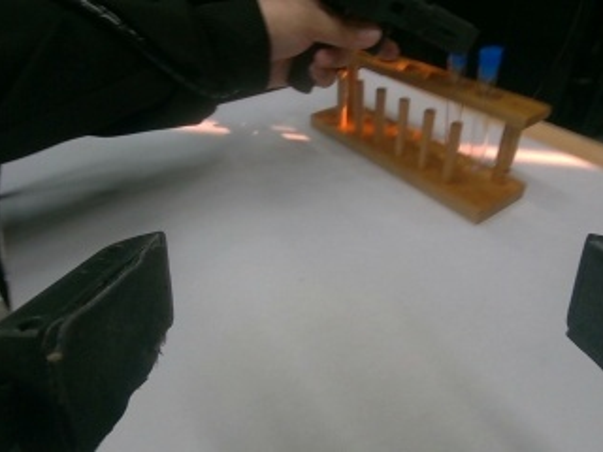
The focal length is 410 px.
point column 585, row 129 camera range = 57.3 inches
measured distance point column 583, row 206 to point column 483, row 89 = 5.5 inches
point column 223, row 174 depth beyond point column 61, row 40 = 5.2 inches
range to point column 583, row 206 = 13.5 inches
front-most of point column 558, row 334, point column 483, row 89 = point column 558, row 334
